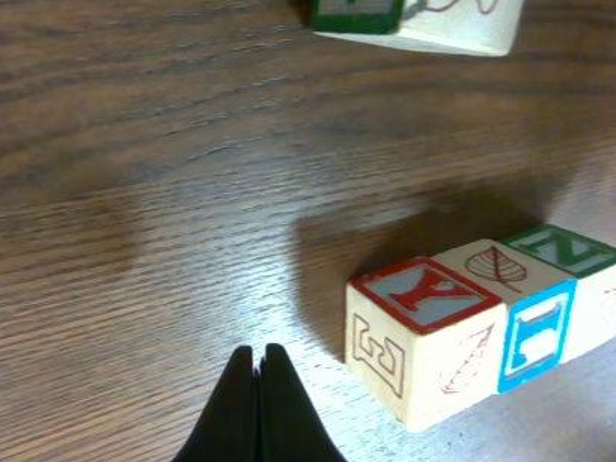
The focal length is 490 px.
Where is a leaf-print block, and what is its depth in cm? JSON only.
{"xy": [423, 318], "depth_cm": 12.4}
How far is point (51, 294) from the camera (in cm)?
10.2
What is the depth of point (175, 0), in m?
0.097
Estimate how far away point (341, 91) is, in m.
0.121
